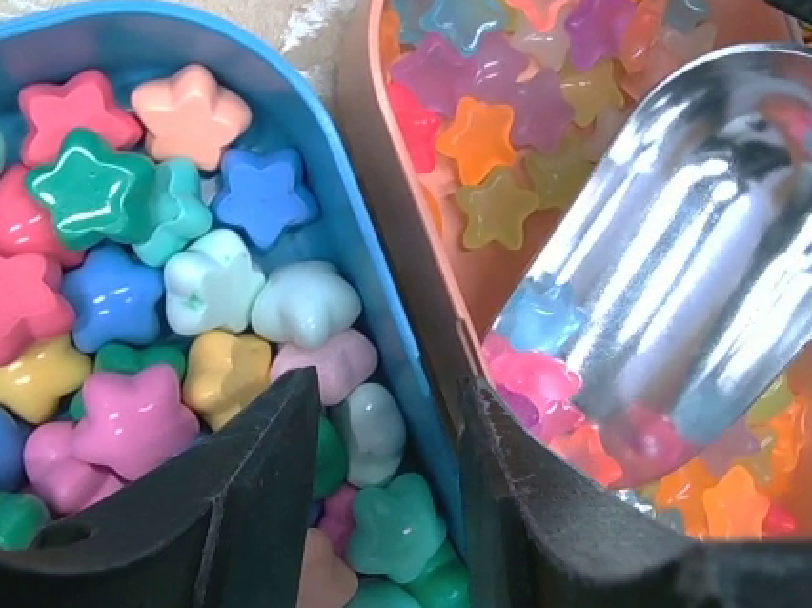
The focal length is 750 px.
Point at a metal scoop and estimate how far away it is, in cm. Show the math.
Pixel: (744, 202)
Edge pixels: (604, 157), (806, 343)
Size in the image = √((806 - 604)² + (343 - 157)²) = 275 px
Physical size ≈ 5.6 cm
Depth = focal length · physical size / size in the image = 750 · 5.6 / 275 = 15.3 cm
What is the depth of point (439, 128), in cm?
17.5
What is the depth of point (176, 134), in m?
0.156
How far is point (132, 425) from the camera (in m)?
0.141
